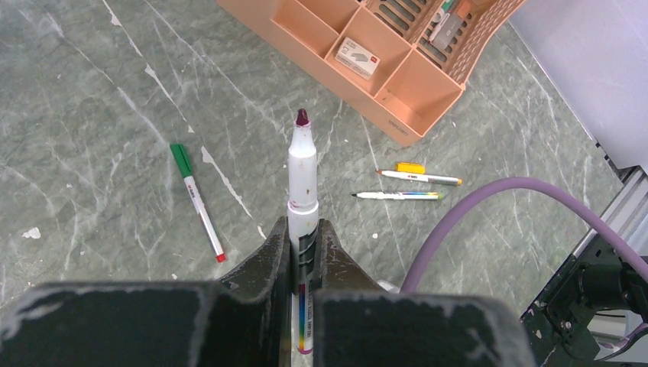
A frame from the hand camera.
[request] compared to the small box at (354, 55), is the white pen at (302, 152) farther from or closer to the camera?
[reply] Closer
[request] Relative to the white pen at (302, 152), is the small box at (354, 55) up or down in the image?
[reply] Up
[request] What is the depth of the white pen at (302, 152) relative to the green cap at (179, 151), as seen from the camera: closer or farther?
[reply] Closer
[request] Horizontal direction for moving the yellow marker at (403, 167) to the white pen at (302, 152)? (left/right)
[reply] Left
